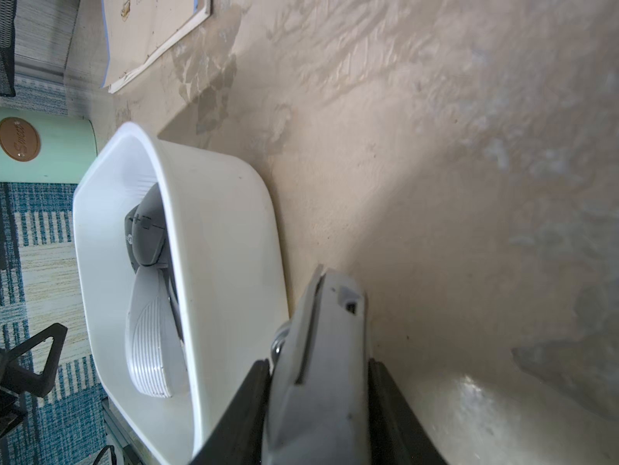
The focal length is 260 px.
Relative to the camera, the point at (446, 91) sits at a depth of 0.095 metres.
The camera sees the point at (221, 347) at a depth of 0.114 metres.
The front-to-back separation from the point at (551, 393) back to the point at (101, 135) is 0.349 metres.
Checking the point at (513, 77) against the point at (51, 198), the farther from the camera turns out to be the point at (51, 198).
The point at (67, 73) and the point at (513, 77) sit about 0.804 metres from each other.
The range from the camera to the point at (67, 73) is 0.570 metres.
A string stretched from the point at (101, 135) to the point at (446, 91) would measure 0.522 metres.
